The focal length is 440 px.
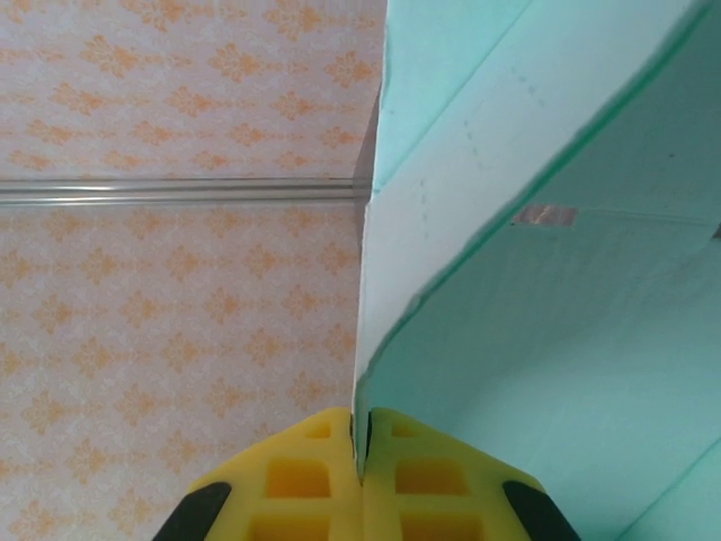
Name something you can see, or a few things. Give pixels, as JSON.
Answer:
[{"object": "box", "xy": [541, 282]}]

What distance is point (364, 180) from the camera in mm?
638

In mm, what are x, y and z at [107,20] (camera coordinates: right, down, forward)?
(-238, -227, 402)

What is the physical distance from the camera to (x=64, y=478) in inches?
23.61

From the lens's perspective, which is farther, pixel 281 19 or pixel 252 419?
pixel 252 419

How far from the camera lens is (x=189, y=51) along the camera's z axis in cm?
44.6

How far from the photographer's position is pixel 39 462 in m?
0.600

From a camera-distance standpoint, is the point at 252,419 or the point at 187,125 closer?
the point at 187,125

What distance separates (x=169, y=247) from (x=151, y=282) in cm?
6.2

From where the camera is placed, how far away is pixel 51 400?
622 millimetres

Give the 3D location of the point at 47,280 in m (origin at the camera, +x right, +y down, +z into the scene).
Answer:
(-0.482, 0.020, 0.663)

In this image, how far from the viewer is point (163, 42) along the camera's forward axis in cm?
43.2

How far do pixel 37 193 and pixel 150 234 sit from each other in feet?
0.570

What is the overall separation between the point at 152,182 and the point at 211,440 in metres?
0.408

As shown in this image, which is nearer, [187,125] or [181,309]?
[187,125]

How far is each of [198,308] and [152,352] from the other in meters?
0.092

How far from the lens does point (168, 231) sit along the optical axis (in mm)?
710

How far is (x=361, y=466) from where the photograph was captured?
67 mm
